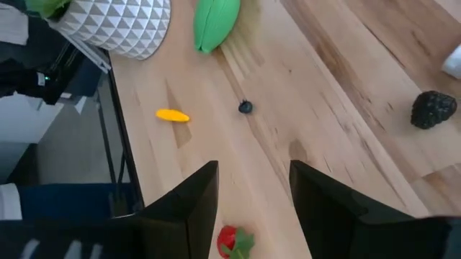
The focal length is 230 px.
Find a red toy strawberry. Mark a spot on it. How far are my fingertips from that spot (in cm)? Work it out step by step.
Where the fingertips would meet: pixel (257, 169), depth ≈ 10.9 cm
Red toy strawberry: pixel (235, 242), depth ≈ 22.7 cm
Ahead = object depth − fingertip depth = 22.7 − 10.9 = 11.8 cm
Right of the fingertips ≈ -1.0 cm
Down from the fingertips ≈ 9.1 cm
Distance = √(ahead² + right² + down²) = √(11.8² + (-1.0)² + 9.1²) = 14.9 cm
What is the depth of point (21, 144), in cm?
287.0
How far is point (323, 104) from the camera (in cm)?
21.6
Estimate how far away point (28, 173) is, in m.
3.277
